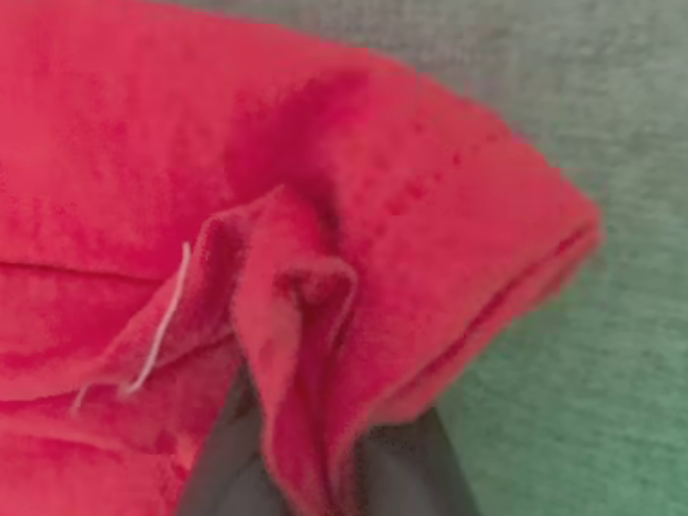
Question: The surface at (374, 66) is how far from the camera? Round it. Reply in plain English.
Answer: 3 inches, roughly.

Question: Estimate depth: the surface at (189, 286). Round it. Reply in plain English.
Answer: 4 inches.

Question: Which is nearer to the camera, would you say: the surface at (232, 504) or the surface at (38, 68)? Reply in plain English.
Answer: The surface at (232, 504) is closest.

Question: Can you tell how far the surface at (552, 210) is from the camera? Round it. Reply in plain English.
Answer: 3 inches, roughly.

Question: From this vantage point, how far off is the surface at (413, 111)? Round it. Reply in plain English.
Answer: Its depth is about 3 inches.

Question: In this picture, how far from the camera is the surface at (461, 105)? Round it. Reply in plain English.
Answer: It's about 3 inches away.

